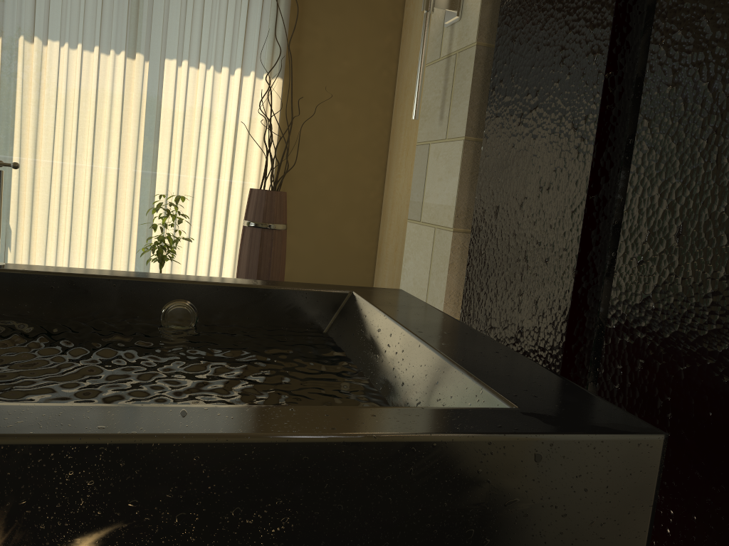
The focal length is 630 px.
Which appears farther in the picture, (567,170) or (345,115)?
(345,115)

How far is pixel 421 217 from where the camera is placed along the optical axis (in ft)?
7.97

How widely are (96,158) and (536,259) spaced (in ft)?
8.87

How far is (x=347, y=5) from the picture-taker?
377 cm

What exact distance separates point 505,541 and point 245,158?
3.20 meters

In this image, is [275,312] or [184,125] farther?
[184,125]

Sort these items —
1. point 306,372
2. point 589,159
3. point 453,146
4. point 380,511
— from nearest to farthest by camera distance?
point 380,511, point 306,372, point 589,159, point 453,146

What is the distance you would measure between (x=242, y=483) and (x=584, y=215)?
43.0 inches

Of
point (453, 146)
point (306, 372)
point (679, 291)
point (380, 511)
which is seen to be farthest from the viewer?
point (453, 146)

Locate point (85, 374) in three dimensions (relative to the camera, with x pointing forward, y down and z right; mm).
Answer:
(1149, 202, -509)

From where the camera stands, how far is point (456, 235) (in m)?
2.15

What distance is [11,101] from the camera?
334 centimetres

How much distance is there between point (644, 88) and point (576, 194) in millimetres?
292

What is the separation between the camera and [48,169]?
343 centimetres

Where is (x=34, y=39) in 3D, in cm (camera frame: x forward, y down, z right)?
(333, -118, -174)

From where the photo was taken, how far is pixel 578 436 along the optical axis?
782 millimetres

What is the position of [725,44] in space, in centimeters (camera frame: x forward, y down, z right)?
(112, -39, 64)

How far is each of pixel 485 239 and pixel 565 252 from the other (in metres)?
0.43

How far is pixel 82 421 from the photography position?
0.66 m

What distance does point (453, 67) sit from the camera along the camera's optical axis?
224cm

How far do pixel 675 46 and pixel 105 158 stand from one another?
3.06 meters

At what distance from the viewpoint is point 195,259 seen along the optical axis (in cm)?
371
